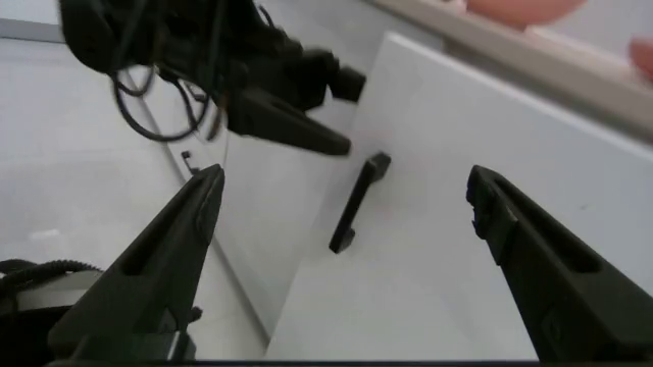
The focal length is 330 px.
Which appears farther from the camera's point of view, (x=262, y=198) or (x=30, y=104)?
(x=30, y=104)

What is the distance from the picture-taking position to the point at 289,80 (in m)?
0.257

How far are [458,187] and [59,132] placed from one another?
4.975 feet

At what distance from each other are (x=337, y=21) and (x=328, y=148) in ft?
0.841

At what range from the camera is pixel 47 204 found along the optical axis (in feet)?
3.287

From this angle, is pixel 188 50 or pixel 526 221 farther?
pixel 188 50

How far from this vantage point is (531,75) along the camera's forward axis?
0.774ft

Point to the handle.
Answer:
(359,199)

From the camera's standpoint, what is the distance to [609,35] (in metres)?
0.283

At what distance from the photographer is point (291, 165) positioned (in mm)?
551

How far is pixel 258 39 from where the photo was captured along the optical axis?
0.781ft

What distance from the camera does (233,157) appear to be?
0.768m

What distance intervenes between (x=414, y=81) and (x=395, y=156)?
5.3cm

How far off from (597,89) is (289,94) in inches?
8.05

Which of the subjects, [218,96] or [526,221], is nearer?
[526,221]

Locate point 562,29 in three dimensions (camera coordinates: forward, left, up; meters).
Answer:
(0.306, -0.222, 0.146)

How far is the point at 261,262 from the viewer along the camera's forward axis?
2.390 ft

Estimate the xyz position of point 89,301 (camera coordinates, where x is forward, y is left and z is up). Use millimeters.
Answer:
(68, 48, -24)
